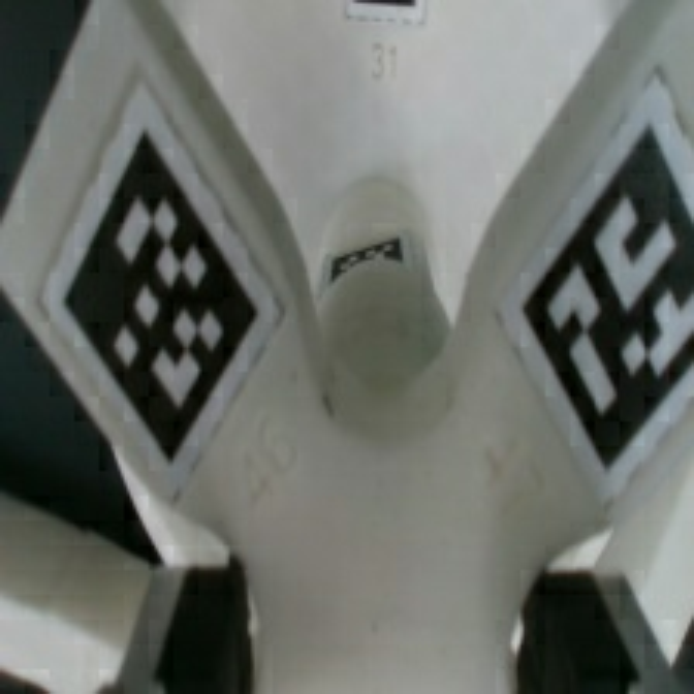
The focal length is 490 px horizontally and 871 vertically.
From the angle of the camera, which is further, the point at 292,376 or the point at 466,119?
the point at 466,119

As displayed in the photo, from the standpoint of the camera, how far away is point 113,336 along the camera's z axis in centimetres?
6.4

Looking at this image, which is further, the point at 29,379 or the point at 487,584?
the point at 29,379

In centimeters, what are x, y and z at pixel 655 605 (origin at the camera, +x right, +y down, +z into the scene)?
(10.9, 5.3, 17.6)

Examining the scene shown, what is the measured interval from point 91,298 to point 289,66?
0.366 feet

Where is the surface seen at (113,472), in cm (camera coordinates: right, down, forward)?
(-9.8, 3.0, 20.1)

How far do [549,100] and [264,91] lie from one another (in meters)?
0.10

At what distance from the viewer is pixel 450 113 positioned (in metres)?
0.16

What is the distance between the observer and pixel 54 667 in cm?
18.7

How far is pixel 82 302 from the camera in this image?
63 mm

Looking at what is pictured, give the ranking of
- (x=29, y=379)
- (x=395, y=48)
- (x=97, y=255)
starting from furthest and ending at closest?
(x=29, y=379) → (x=395, y=48) → (x=97, y=255)

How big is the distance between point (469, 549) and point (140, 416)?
4.8 centimetres

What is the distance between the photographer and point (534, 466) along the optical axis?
69mm

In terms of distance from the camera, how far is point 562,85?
0.16 meters

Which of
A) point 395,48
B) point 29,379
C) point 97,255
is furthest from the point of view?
point 29,379

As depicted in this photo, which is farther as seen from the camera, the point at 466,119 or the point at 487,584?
the point at 466,119

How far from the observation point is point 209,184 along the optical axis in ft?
0.20

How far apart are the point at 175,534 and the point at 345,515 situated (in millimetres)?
137

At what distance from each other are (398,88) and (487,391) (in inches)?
4.31

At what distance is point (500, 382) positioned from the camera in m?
0.07

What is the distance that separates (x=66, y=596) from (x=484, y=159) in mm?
179

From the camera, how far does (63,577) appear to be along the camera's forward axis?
0.19 metres

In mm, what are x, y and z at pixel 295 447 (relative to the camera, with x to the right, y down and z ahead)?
(-8, 8, 69)
